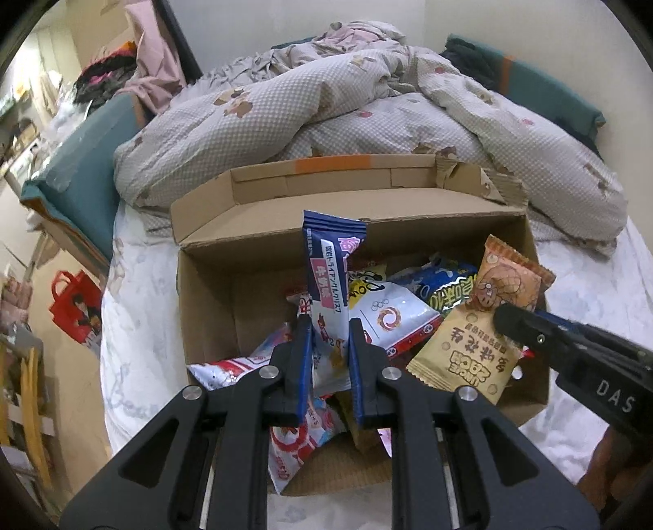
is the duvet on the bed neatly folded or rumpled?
rumpled, piled up
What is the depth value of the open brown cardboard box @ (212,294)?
Approx. 0.188 m.
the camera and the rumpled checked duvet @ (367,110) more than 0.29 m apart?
Yes.
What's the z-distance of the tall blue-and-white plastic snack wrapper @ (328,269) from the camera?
Approx. 0.102 m.
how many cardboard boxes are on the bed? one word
One
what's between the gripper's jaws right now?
a blue and white snack wrapper
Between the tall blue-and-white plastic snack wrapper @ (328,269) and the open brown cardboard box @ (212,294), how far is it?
Approx. 0.130 m.
